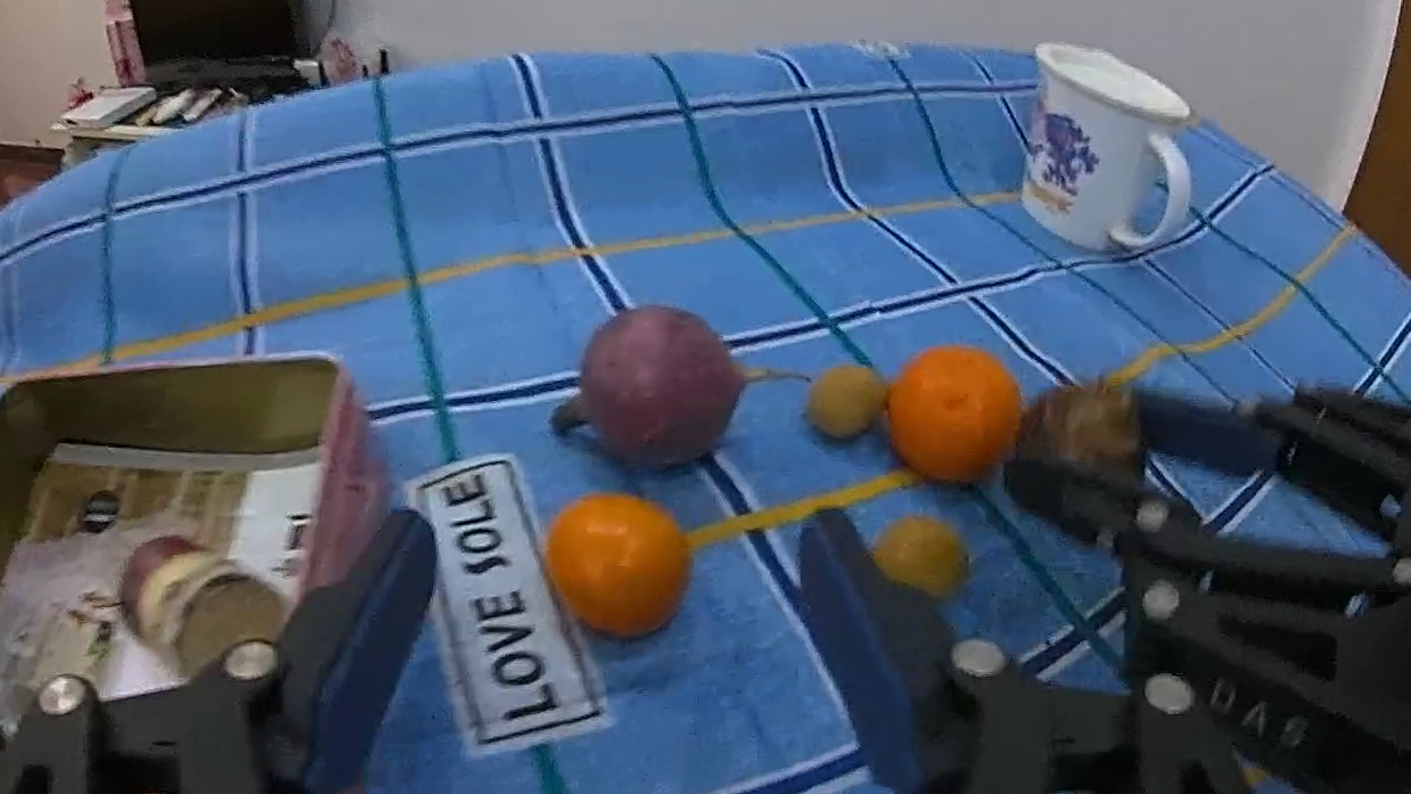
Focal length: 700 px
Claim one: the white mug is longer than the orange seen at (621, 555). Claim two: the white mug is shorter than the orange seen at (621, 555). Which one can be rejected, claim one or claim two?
claim two
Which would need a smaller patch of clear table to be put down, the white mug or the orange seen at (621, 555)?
the orange
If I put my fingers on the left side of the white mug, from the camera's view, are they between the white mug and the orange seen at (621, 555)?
yes
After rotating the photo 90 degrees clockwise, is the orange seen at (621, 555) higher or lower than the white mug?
higher
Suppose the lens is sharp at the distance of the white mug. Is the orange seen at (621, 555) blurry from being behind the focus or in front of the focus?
in front of the focus
